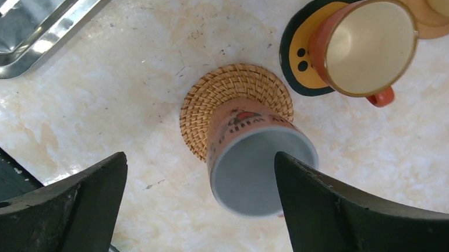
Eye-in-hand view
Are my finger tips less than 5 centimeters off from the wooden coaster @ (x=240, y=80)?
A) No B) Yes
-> A) No
